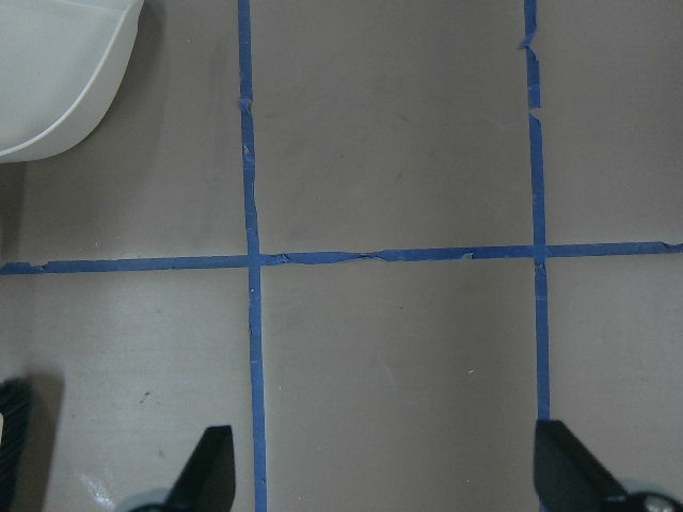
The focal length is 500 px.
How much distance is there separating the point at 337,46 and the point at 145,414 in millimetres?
344

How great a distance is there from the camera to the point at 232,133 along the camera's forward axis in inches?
16.11

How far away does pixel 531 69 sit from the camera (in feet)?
1.319

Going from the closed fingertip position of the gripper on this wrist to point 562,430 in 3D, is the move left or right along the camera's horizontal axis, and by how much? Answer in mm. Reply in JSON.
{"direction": "right", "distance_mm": 49}

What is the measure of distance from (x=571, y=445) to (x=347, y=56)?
35.5cm

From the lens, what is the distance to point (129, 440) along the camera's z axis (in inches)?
16.33

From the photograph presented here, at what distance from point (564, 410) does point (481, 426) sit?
0.068 m

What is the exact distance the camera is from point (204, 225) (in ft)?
1.349

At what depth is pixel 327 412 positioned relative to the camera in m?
0.410

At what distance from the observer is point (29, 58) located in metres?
0.412

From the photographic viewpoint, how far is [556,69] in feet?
1.317

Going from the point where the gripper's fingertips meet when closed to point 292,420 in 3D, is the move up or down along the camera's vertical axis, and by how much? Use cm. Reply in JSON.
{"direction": "down", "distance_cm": 7.9}

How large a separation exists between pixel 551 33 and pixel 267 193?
0.868ft

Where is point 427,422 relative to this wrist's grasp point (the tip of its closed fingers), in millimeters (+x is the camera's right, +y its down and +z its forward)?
(57, 80, 248)

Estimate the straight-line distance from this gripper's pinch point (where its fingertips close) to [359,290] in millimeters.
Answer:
250

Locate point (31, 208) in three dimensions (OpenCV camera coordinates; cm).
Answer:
(-26.2, -4.0, 41.5)

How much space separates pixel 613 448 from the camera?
1.326ft

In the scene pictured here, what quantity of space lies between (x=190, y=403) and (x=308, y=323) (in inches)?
4.70

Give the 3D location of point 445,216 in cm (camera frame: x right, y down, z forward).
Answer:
(8.3, -3.3, 40.6)

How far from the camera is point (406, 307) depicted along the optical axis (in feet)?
1.337

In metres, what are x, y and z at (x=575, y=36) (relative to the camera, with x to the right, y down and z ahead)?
(0.188, -0.178, 0.401)

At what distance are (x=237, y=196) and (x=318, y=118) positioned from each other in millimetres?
92
